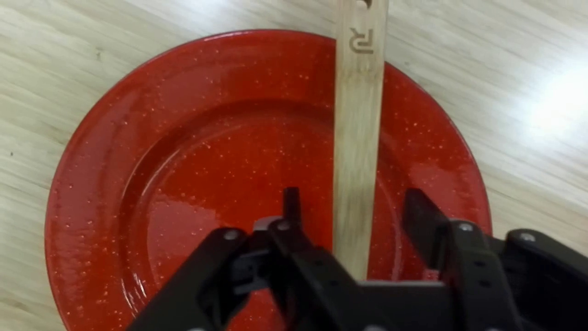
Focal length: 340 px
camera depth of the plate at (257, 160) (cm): 20.2
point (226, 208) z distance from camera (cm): 20.8
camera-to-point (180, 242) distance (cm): 21.2
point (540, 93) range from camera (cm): 20.0
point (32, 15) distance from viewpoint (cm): 18.8
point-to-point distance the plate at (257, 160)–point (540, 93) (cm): 17.3
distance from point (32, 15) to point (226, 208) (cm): 15.3
